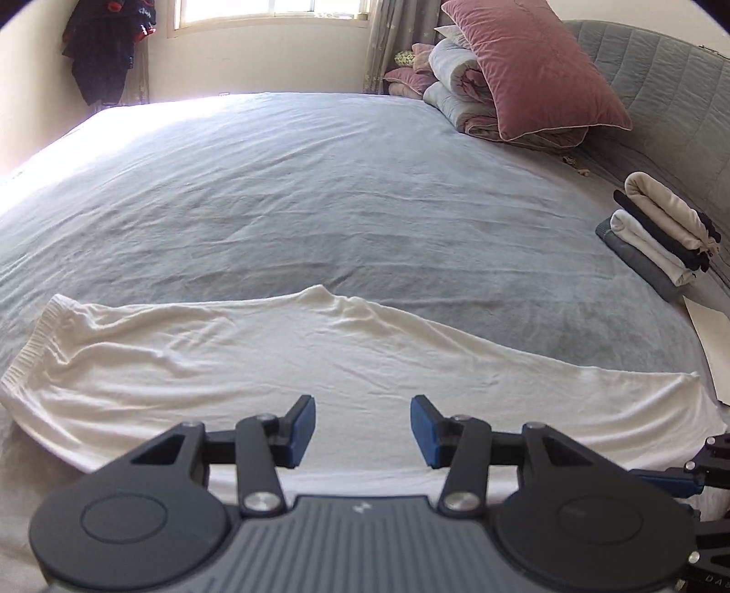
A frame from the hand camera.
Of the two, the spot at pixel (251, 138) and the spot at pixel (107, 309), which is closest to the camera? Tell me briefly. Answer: It looks like the spot at pixel (107, 309) is nearer.
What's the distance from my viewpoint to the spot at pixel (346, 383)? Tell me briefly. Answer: I'd say 9 in.
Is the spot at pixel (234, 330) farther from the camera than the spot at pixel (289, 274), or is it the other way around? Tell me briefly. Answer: The spot at pixel (289, 274) is deeper.
